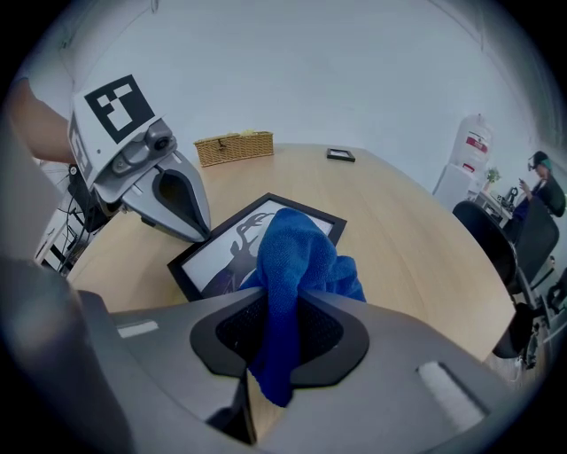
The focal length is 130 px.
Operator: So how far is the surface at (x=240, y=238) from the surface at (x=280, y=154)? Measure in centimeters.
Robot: My estimate is 48.2 cm.
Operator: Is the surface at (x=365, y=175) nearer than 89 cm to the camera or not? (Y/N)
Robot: Y
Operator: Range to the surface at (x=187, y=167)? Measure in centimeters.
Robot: It's 14.2 cm away.
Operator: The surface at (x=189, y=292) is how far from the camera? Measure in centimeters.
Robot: Estimated at 11.3 cm.
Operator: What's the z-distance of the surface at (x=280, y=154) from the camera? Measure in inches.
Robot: I'd say 21.0 in.
